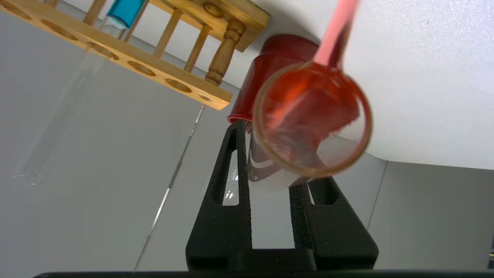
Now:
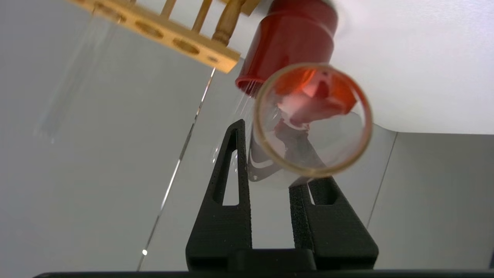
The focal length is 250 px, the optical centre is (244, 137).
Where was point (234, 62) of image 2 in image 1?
[226, 102]
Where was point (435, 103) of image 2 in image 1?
[423, 137]
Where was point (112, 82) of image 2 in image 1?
[103, 107]
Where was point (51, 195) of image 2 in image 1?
[30, 224]
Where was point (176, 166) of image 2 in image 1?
[166, 193]
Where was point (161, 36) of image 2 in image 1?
[154, 74]
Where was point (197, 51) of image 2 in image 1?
[189, 90]
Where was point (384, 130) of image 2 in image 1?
[375, 158]
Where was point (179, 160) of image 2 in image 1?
[168, 188]
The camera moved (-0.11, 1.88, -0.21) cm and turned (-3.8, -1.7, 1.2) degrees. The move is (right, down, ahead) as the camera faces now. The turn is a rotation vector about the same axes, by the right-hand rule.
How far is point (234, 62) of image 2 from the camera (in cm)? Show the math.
In image 1: (226, 102)
Lens distortion: small
Corrected for the turn = (226, 102) rotated by (3.8, 1.7, -1.2) degrees = (232, 85)
Shift in y = 85 − 62 = 23 px
Pixels from centre = 85 − 137 = -52 px
Depth = (focal length × move down − pixels from centre × move ahead) ÷ shift = (250 × 1.88 − (-52) × (-0.21)) ÷ 23 = (470 − 10.92) ÷ 23 = 459.08 ÷ 23 = 20.0 cm
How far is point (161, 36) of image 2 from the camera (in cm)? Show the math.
In image 1: (154, 74)
Lens distortion: small
Corrected for the turn = (154, 74) rotated by (3.8, 1.7, -1.2) degrees = (159, 59)
Shift in y = 59 − 36 = 23 px
Pixels from centre = 59 − 137 = -78 px
Depth = (focal length × move down − pixels from centre × move ahead) ÷ shift = (250 × 1.88 − (-78) × (-0.21)) ÷ 23 = (470 − 16.38) ÷ 23 = 453.62 ÷ 23 = 19.7 cm
